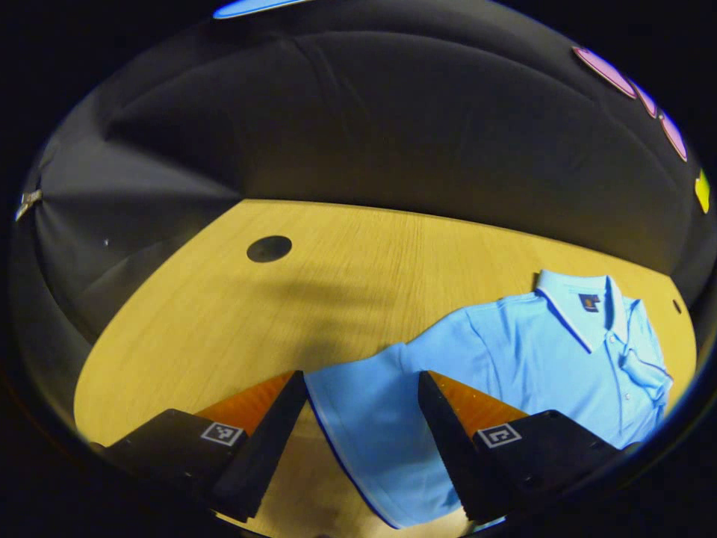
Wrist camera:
Taking depth into account, pixel 202,320 and pixel 562,320 are 34.1 cm apart.
Taking depth into account, pixel 340,249 and pixel 498,321 are 17.1 cm apart.
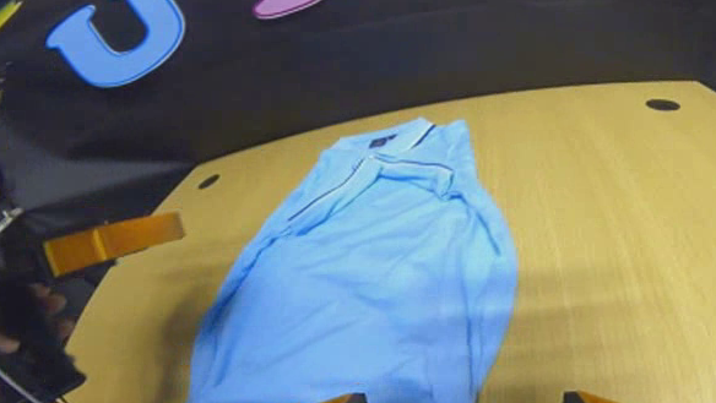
Taking depth into account, pixel 477,312 and pixel 234,323 are 26.2 cm apart.
Taking depth into account, pixel 231,199 and pixel 338,279 are 39.7 cm apart.
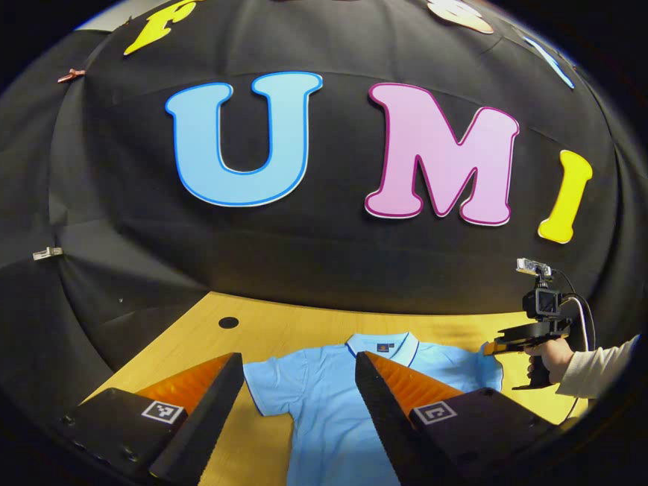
Taking depth into account, pixel 159,232 and pixel 420,352 are 71.9 cm apart.
Taking depth into account, pixel 122,187 and pixel 337,429 are 77.9 cm apart.
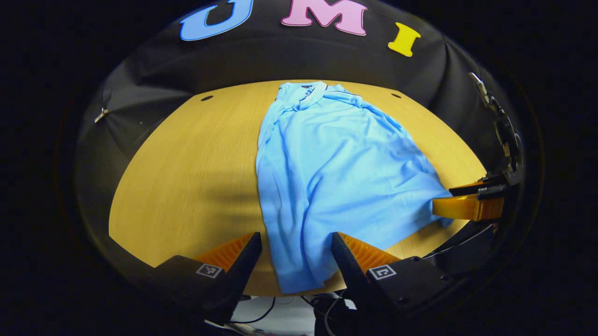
Taking depth into account, pixel 335,276 and pixel 334,241 are 4.7 cm apart.
Taking depth into account, pixel 241,146 and pixel 207,215 are 14.2 cm apart.
